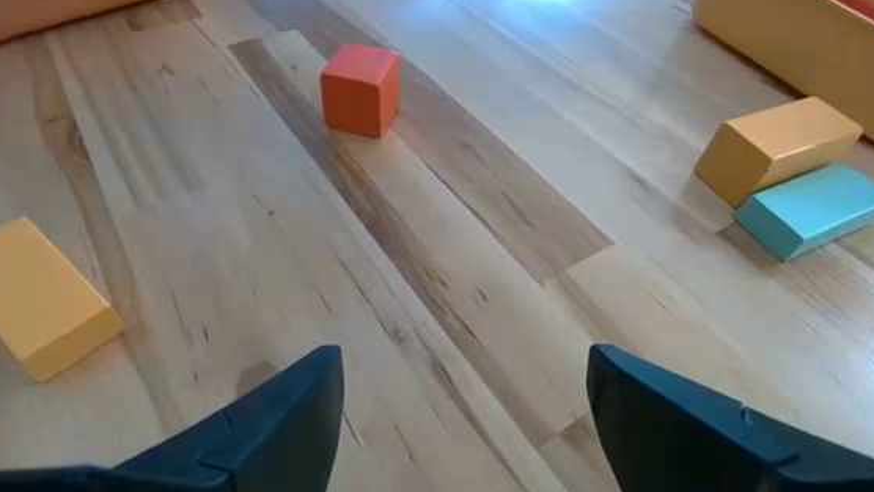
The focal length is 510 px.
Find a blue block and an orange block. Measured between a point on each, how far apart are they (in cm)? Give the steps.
Blue block: at (827, 203), depth ≈ 21.7 cm
Orange block: at (359, 79), depth ≈ 22.9 cm
Gap across the image ≈ 21.0 cm
Depth gap = 22.9 - 21.7 = 1.2 cm
Distance = √(gap across the image² + depth gap²) = √(21.0² + 1.2²) = 21.0 cm
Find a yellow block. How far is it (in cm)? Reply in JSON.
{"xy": [52, 318], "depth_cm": 16.2}
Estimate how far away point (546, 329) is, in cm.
18.9
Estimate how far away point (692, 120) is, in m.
0.278
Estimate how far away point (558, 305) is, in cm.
19.6
